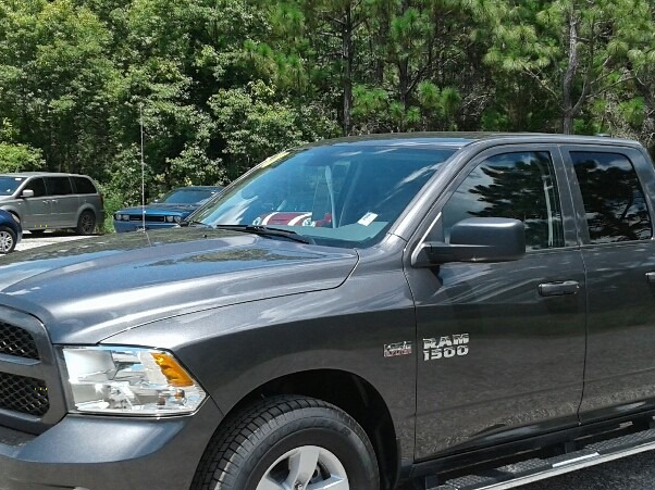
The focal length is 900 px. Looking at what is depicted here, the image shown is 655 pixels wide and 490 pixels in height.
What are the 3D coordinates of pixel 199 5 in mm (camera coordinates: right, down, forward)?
(-3958, -7438, 28236)

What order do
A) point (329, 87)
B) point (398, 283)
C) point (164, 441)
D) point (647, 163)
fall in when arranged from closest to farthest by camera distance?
1. point (164, 441)
2. point (398, 283)
3. point (647, 163)
4. point (329, 87)

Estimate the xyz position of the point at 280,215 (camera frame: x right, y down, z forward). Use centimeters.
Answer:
(-24, -15, 457)

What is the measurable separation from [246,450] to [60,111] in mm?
30844

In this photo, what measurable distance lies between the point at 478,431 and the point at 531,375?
15.8 inches

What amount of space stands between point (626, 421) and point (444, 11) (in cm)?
1750

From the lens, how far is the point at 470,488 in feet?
13.0

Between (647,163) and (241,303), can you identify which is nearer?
(241,303)

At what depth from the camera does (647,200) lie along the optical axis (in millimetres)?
5030

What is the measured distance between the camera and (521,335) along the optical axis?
4.24 m

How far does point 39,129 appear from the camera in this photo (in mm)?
34358

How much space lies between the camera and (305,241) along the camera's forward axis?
4.22 m

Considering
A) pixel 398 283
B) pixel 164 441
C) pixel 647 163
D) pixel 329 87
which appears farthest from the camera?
pixel 329 87

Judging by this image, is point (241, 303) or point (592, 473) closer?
point (241, 303)

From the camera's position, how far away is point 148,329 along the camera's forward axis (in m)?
3.29

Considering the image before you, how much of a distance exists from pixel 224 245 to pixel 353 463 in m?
1.17

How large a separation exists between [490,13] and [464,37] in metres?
2.12

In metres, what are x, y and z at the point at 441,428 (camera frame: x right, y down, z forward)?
(0.51, 0.83, 4.01)

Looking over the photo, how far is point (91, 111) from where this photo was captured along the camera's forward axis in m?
33.3

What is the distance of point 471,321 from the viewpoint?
406 cm

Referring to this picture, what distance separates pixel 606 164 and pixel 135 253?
263 cm

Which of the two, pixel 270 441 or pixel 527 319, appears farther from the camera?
pixel 527 319

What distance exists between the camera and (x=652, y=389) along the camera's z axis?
490 cm
